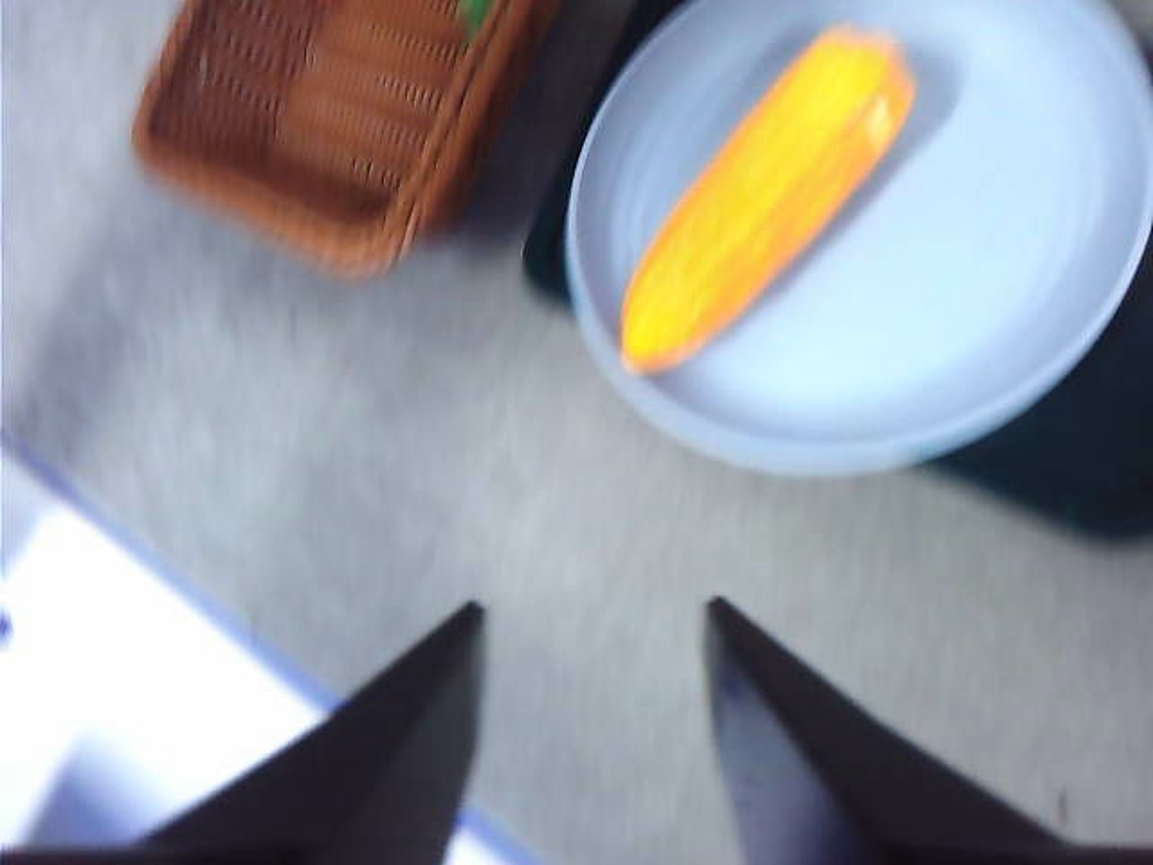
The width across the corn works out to 46 mm.
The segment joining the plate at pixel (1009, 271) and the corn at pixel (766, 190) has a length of 89 mm.
